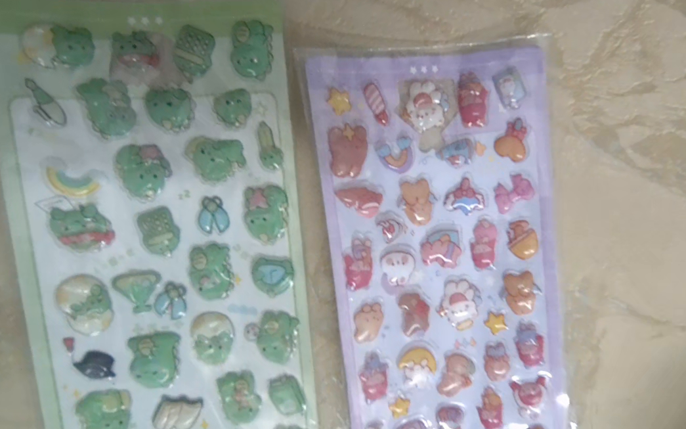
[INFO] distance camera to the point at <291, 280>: 6.8 inches
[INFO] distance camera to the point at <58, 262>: 6.9 inches
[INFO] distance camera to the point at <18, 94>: 6.8 inches
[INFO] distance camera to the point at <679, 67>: 6.8 inches
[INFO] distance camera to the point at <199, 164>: 6.8 inches
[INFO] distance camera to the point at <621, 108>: 6.8 inches
